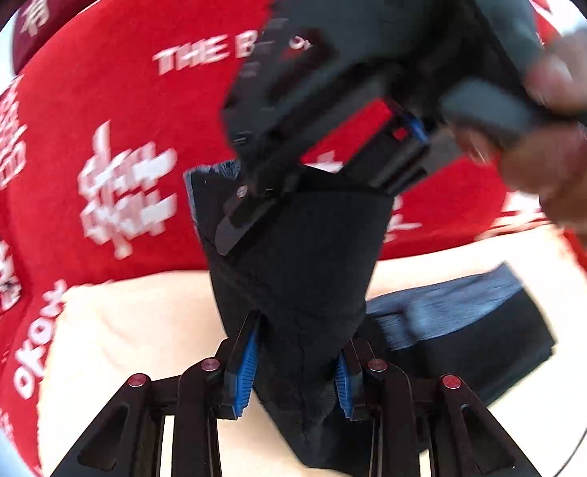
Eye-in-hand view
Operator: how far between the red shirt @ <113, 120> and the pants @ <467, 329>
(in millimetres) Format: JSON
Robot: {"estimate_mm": 513}
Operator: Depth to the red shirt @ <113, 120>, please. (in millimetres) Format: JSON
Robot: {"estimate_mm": 228}
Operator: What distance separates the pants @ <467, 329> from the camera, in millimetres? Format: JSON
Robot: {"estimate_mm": 234}
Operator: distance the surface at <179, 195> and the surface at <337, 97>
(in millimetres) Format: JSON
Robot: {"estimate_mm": 278}
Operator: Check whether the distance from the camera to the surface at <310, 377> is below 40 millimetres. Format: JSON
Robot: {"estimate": false}
